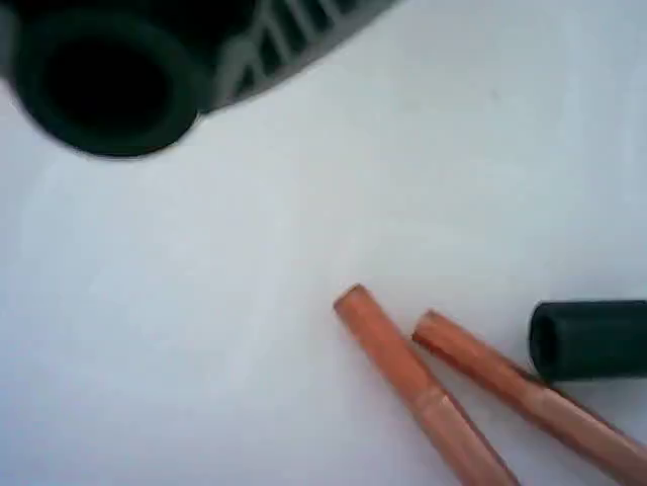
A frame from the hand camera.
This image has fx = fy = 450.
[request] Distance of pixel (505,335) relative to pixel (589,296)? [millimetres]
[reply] ~47 millimetres
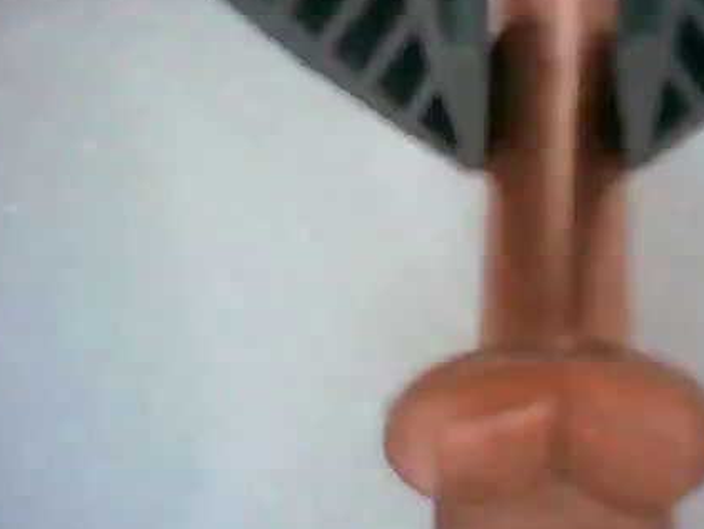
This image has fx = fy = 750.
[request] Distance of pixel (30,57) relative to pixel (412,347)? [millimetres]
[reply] ~86 millimetres
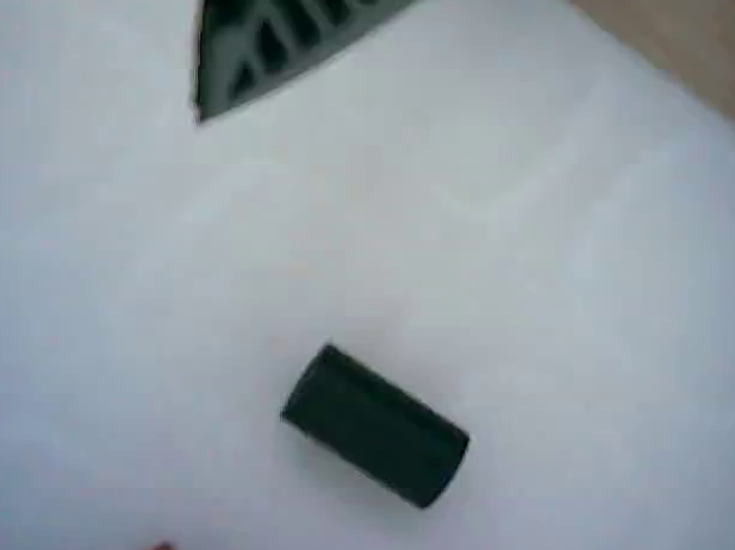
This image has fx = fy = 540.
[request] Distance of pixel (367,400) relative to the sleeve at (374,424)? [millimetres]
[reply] ~11 millimetres
